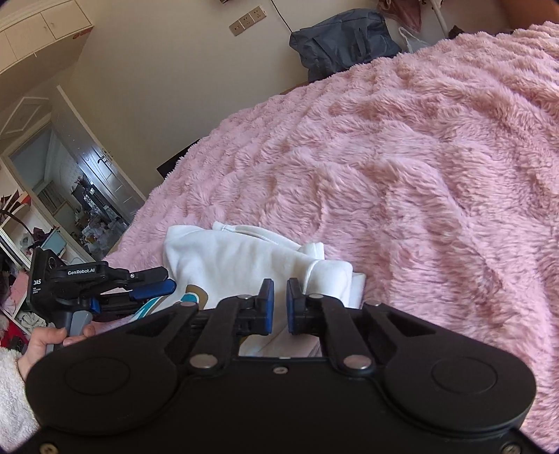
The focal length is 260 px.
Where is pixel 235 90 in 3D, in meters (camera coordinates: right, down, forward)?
(-0.310, -0.923, 1.604)

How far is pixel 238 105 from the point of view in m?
1.68

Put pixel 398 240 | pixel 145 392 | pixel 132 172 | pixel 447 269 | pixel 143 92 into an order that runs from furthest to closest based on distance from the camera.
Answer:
pixel 132 172, pixel 143 92, pixel 398 240, pixel 447 269, pixel 145 392

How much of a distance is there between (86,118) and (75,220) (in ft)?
14.53

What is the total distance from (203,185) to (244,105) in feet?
4.75

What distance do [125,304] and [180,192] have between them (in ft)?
1.00

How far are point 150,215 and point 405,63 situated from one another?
2.113 ft

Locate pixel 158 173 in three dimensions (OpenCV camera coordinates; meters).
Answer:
(-1.223, -0.520, 2.373)

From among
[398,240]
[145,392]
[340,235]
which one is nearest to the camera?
[145,392]

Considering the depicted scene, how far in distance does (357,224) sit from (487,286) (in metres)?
0.10

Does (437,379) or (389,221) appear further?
(389,221)

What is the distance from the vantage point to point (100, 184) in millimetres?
2666

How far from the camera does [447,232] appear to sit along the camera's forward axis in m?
0.13

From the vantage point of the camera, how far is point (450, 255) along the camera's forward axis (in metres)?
0.12

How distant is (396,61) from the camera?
19.60 inches

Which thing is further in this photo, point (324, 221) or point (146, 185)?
point (146, 185)

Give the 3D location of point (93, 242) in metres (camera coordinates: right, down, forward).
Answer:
(-3.947, 0.364, 4.428)

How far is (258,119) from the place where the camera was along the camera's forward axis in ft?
2.01

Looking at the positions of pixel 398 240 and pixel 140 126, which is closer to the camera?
pixel 398 240

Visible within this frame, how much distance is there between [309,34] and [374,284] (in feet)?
4.33

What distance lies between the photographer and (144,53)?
1495 millimetres

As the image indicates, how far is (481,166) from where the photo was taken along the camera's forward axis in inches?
5.59

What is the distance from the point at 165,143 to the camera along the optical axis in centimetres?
209.6
